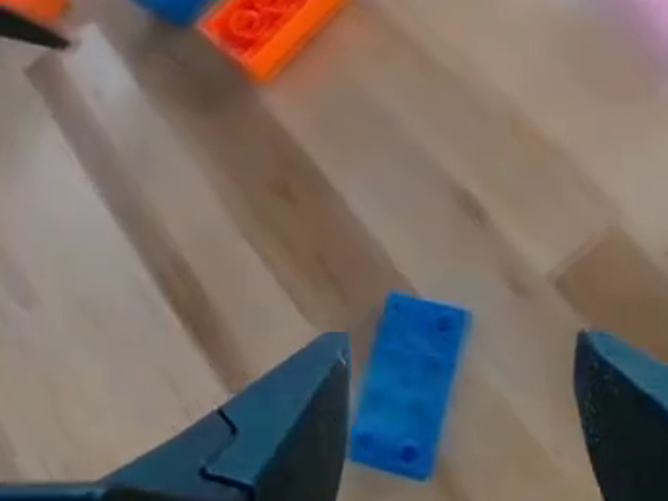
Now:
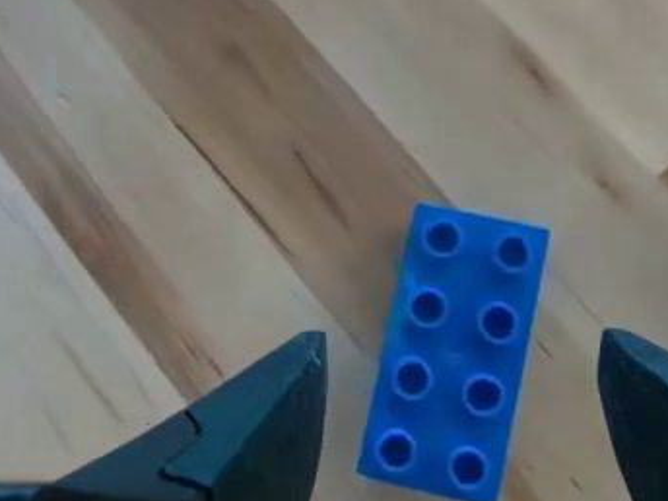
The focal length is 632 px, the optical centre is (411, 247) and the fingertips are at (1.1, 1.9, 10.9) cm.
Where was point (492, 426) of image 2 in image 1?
[427, 428]
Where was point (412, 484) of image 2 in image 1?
[373, 464]
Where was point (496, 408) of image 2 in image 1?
[430, 418]
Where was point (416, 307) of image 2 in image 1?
[385, 355]
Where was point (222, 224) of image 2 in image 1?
[271, 301]
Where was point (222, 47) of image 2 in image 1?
[275, 186]
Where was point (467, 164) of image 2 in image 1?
[428, 266]
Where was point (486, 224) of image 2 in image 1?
[430, 306]
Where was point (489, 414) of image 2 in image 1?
[426, 421]
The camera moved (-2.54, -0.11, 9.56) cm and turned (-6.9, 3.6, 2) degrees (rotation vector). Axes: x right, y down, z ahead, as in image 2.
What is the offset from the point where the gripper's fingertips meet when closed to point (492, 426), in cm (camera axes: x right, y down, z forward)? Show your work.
Match in image 1: (427, 428)
Lens distortion: small
With the camera's turn undone = (427, 428) rotated by (6.9, -3.6, -2) degrees = (392, 348)
Disparity in x = 392 − 492 = -100 px
Pixels from centre = 392 − 411 = -19 px
Depth = (focal length × move right − pixels from centre × move ahead) / disparity = (632 × (-2.54) − (-19) × 9.56) / (-100) = (-1605.28 − (-181.64)) / (-100) = -1423.64 / (-100) = 14.2 cm
Right of the camera = (x − centre x) × depth / focal length = (492 − 411) × 14.2 / 632 = 1.8 cm
Down from the camera = (y − centre y) × depth / focal length = (426 − 247) × 14.2 / 632 = 4.0 cm
From the fingertips = (right, down, depth) − fingertips = (1.8, 4.0, 14.2) − (1.1, 1.9, 10.9) = (0.7, 2.1, 3.3) cm
Between the fingers? no
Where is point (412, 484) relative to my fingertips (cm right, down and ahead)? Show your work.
Match in image 1: (373, 464)
Lens distortion: small
With the camera's turn undone = (373, 464) rotated by (6.9, -3.6, -2) degrees = (341, 385)
Disparity in y = 385 − 484 = -99 px
Pixels from centre = 385 − 247 = 138 px
Depth = (focal length × move down − pixels from centre × move ahead) / disparity = (632 × (-0.11) − 138 × 9.56) / (-99) = (-69.52 − 1319.28) / (-99) = -1388.8 / (-99) = 14.0 cm
Right of the camera = (x − centre x) × depth / focal length = (412 − 411) × 14.0 / 632 = 0.0 cm
Down from the camera = (y − centre y) × depth / focal length = (484 − 247) × 14.0 / 632 = 5.2 cm
From the fingertips = (right, down, depth) − fingertips = (0.0, 5.2, 14.0) − (1.1, 1.9, 10.9) = (-1.1, 3.3, 3.1) cm
Between the fingers? no
